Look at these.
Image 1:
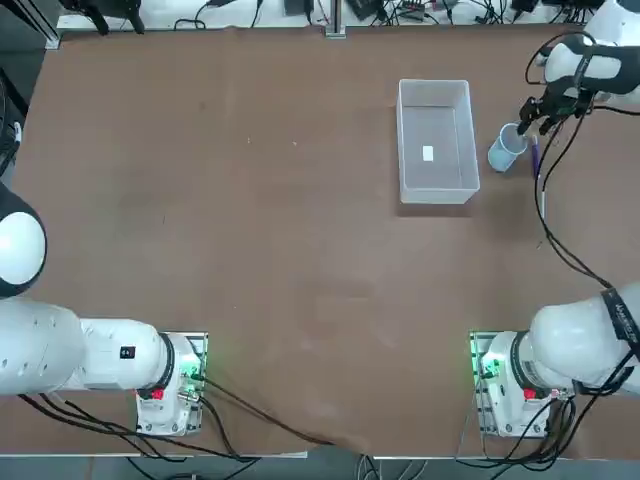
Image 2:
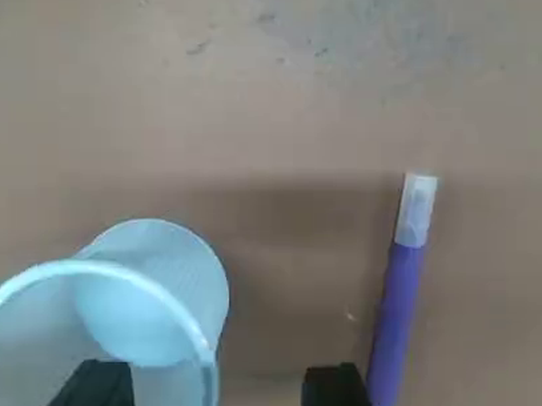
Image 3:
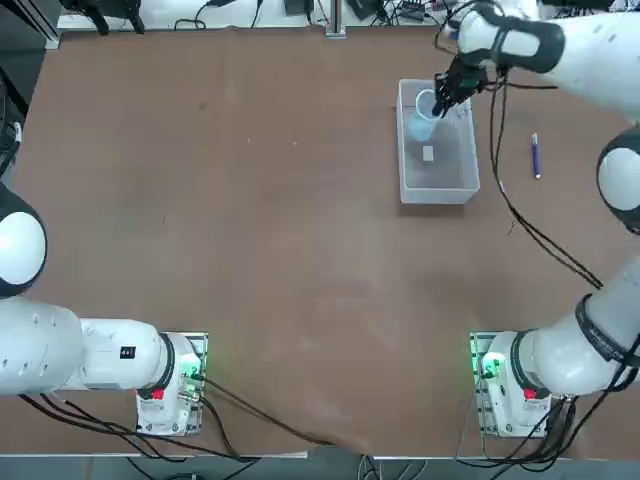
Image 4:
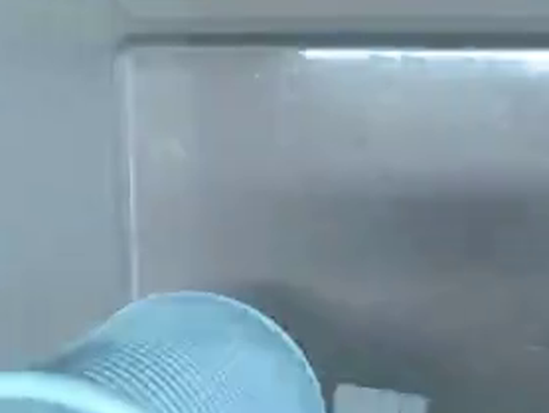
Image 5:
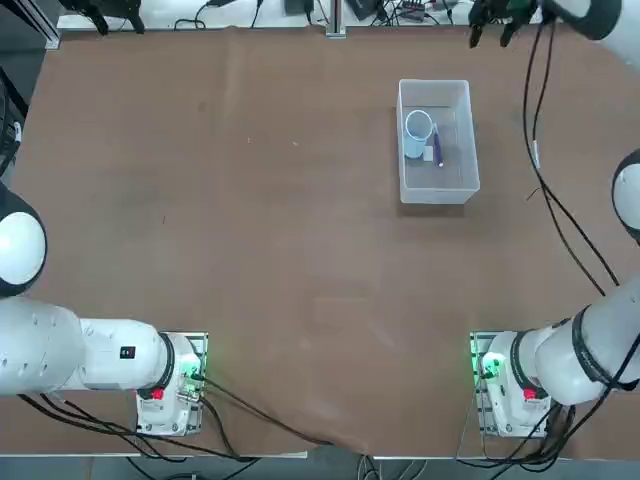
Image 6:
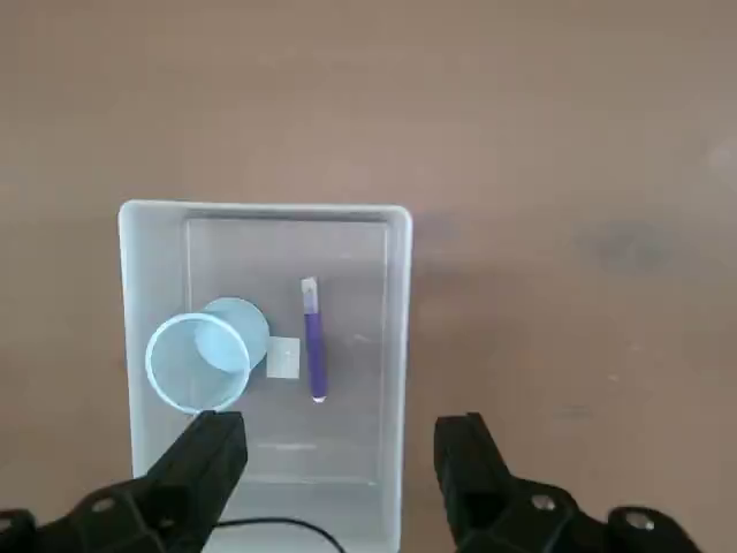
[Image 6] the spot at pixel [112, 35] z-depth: 43.8 cm
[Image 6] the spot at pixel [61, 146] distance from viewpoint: 45.2 cm
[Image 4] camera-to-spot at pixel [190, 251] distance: 29.9 cm
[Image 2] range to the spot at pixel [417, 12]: 24.8 cm
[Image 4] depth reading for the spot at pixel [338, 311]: 28.5 cm
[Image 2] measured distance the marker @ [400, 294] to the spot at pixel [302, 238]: 5.7 cm
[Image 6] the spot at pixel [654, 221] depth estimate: 46.9 cm
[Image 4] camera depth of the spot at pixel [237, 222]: 29.2 cm
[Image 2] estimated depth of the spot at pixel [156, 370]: 26.2 cm
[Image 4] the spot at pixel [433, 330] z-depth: 27.6 cm
